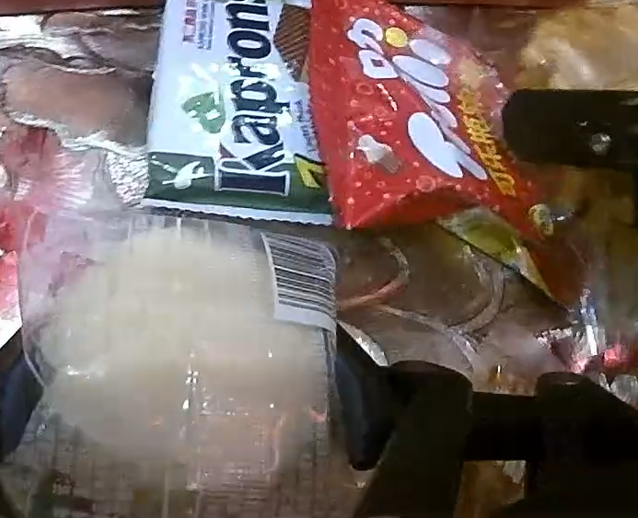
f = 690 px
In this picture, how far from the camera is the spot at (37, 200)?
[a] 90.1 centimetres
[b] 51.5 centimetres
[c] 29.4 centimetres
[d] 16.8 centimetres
d
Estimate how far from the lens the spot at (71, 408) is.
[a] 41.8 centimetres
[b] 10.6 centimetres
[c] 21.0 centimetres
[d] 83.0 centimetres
b
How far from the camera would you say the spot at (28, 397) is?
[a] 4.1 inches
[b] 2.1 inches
a
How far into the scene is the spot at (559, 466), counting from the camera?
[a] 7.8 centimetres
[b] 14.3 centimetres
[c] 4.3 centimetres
a
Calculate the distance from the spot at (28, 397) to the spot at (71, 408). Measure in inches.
0.3 inches
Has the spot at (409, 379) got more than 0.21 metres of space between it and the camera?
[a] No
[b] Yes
a
